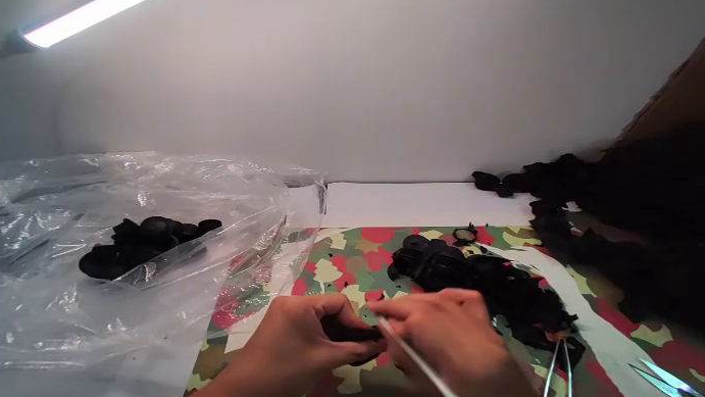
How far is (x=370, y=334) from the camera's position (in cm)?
26.8

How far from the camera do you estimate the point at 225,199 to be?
40.1cm

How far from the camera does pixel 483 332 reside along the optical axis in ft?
0.755

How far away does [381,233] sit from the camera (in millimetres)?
472

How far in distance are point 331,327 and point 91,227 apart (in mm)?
378

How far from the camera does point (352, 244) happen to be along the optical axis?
0.452m

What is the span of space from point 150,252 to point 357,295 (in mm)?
269

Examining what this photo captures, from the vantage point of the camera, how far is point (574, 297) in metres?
0.394

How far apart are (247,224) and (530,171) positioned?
47.4cm

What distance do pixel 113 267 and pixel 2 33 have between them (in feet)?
1.067

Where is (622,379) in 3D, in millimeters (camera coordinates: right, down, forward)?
(241, 215, 327)

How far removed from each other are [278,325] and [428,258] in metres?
0.216

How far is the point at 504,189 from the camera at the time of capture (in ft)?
1.854

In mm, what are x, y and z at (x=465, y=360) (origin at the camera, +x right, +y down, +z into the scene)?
(65, 126, 203)

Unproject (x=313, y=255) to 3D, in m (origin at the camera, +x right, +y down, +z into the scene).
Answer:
(-0.055, 0.101, 0.430)

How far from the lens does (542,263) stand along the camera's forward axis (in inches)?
17.12

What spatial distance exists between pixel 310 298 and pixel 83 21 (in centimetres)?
34.4

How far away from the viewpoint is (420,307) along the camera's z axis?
24.1 centimetres
